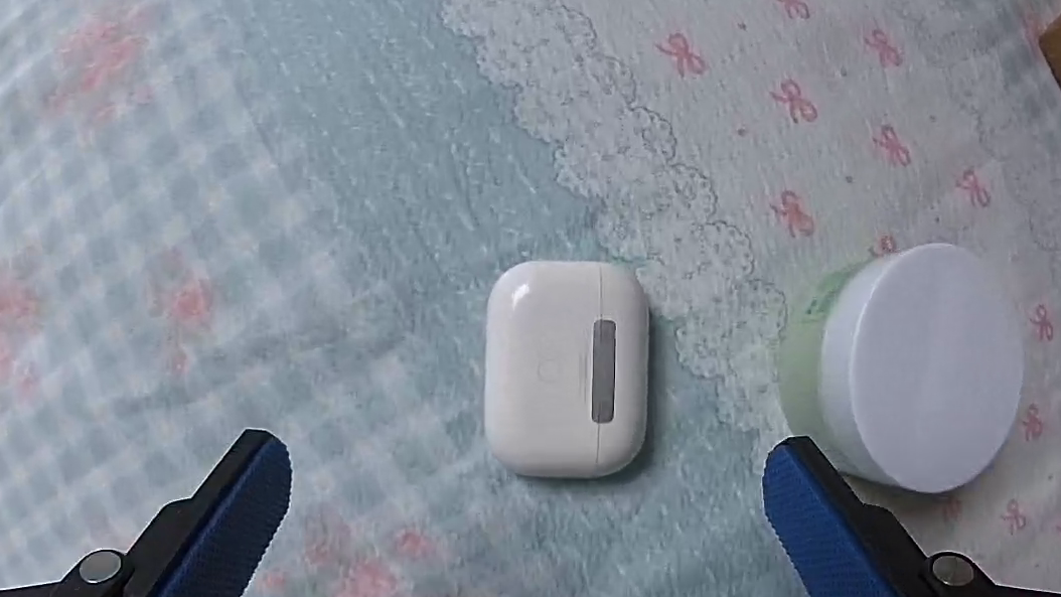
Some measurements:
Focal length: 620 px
Of the bedspread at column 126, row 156 and the white lid, which one is farther from the camera?
a: the white lid
b: the bedspread
Answer: b
i need the depth for the white earbud case
a: 7.5 cm
b: 33.5 cm
c: 15.8 cm
d: 70.9 cm
Answer: c
I'm curious how wide the white earbud case is.
a: 13.5 cm
b: 4.4 cm
c: 23.8 cm
d: 7.7 cm
Answer: b
